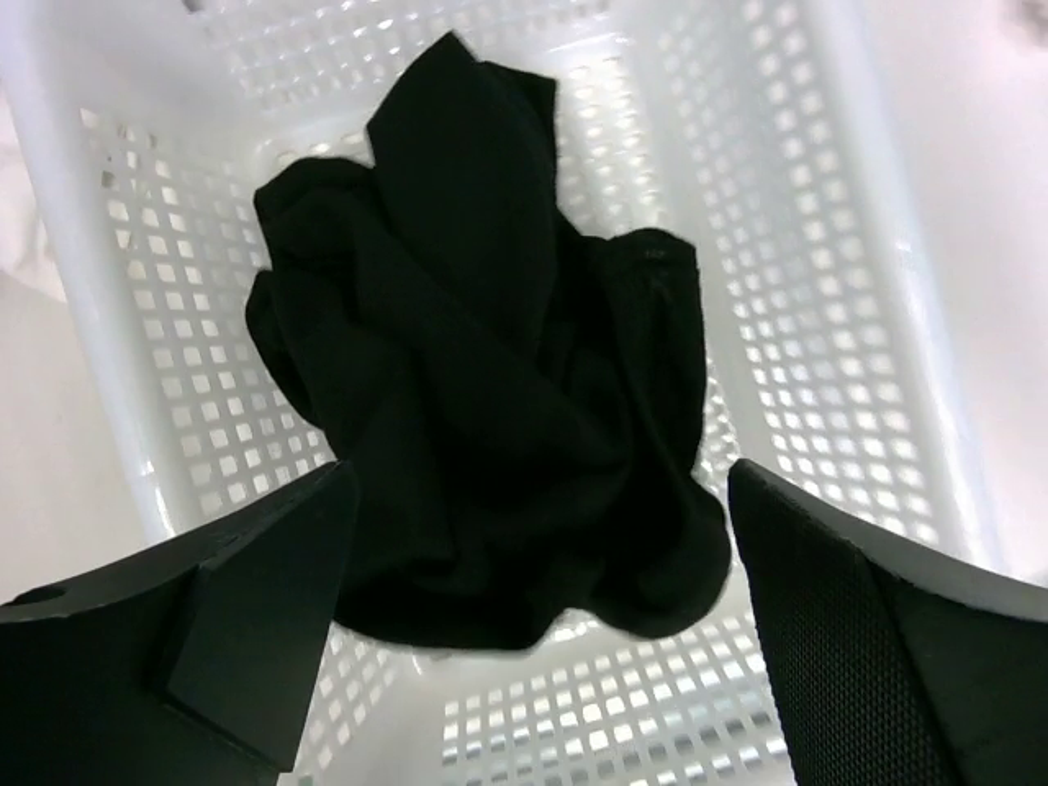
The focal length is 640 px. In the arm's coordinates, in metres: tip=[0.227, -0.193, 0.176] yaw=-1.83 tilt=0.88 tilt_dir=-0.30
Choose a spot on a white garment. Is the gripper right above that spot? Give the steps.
White garment: pixel (27, 261)
Where the gripper would land: (528, 451)
Gap right in the picture ≈ -0.221 m
Gap up in the picture ≈ 0.080 m
Picture right, in the arm's axes = (cos(yaw), sin(yaw)) = (cos(-1.83), sin(-1.83)) = (-0.256, -0.967)
Picture up, in the arm's axes = (-sin(yaw), cos(yaw)) = (0.967, -0.256)
Move = gap right × picture right + gap up × picture up = -0.221 × (-0.256, -0.967) + 0.080 × (0.967, -0.256) = (0.134, 0.193) m
New position = tip + move = (0.227, -0.193) + (0.134, 0.193) = (0.361, 0.000) m
Distance to move = √(0.134² + 0.193²) = 0.235 m
Lined up (within 0.02 m)? 0.235 ≥ 0.02, so no
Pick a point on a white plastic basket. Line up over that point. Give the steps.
White plastic basket: pixel (726, 123)
Where the gripper would land: (528, 451)
Gap right in the picture ≈ 0.082 m
Gap up in the picture ≈ 0.129 m
Picture right, in the arm's axes = (cos(yaw), sin(yaw)) = (cos(-1.83), sin(-1.83)) = (-0.256, -0.967)
Picture up, in the arm's axes = (-sin(yaw), cos(yaw)) = (0.967, -0.256)
Move = gap right × picture right + gap up × picture up = 0.082 × (-0.256, -0.967) + 0.129 × (0.967, -0.256) = (0.104, -0.112) m
New position = tip + move = (0.227, -0.193) + (0.104, -0.112) = (0.331, -0.305) m
Distance to move = √(0.104² + (-0.112)²) = 0.153 m
Lined up already (within 0.02 m)? 0.153 ≥ 0.02, so no
